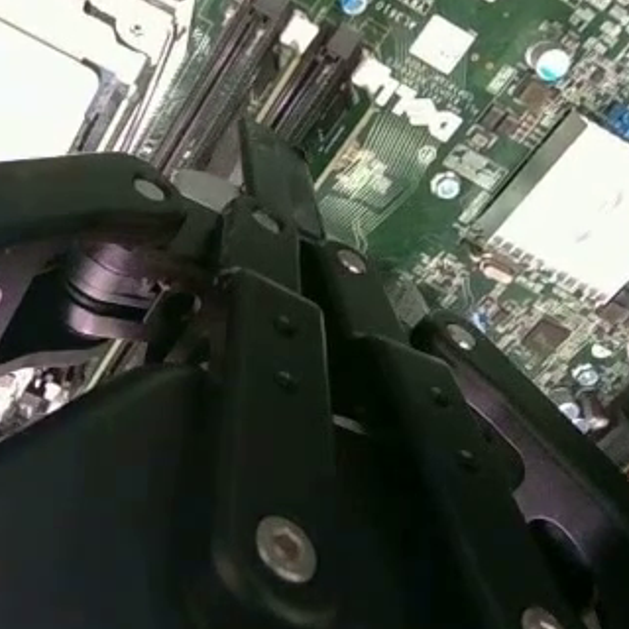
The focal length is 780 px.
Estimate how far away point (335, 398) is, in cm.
10.9
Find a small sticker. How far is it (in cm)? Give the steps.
Pixel: (443, 42)
Opposite edges: (421, 32), (462, 55)
Span in pixels = √((462 - 421)² + (55 - 32)²) = 47 px
True span ≈ 1.3 cm
Distance = focal length · true span / span in pixels = 780 · 1.3 / 47 = 21.6 cm
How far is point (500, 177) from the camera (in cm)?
22.2
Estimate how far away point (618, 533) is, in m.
0.095
